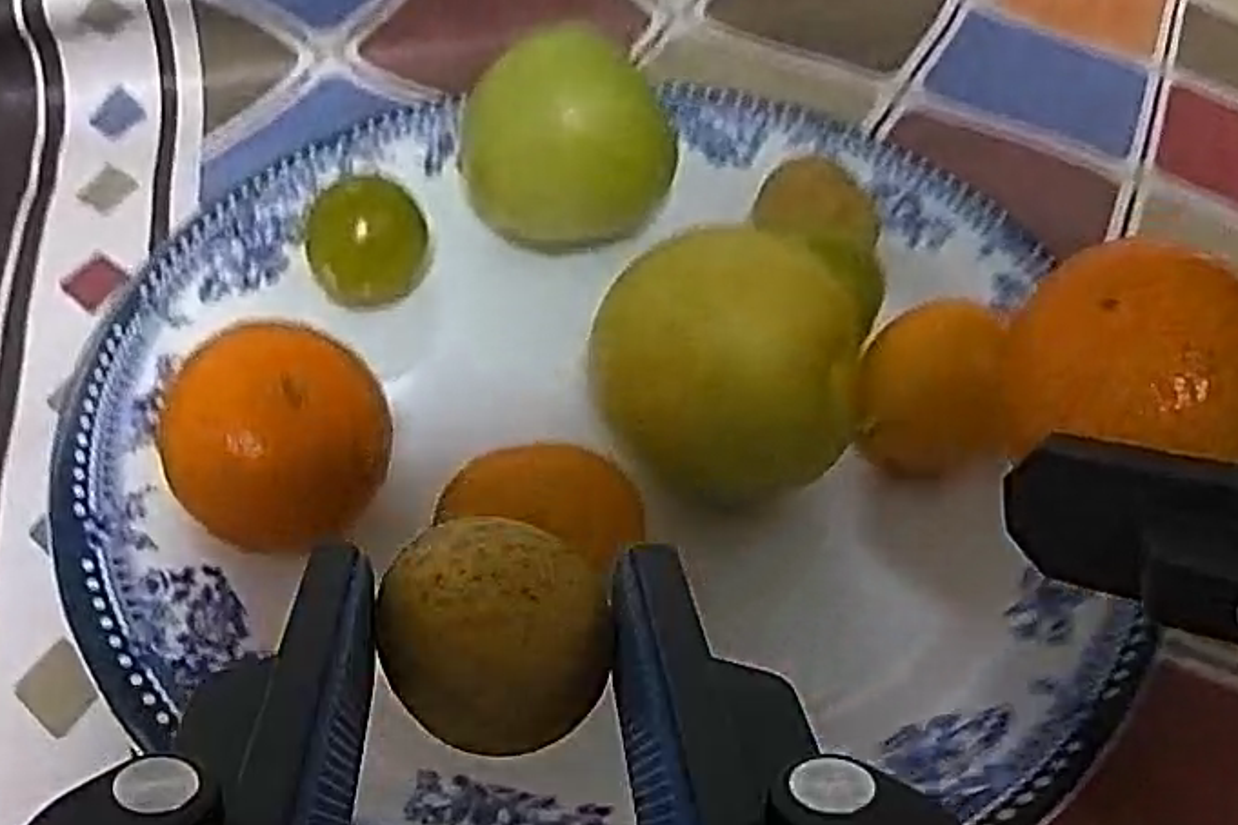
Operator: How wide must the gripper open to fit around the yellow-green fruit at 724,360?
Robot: around 4.7 cm
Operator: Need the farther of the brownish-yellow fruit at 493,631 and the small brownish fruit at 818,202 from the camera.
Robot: the small brownish fruit
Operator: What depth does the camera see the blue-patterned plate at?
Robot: around 18.3 cm
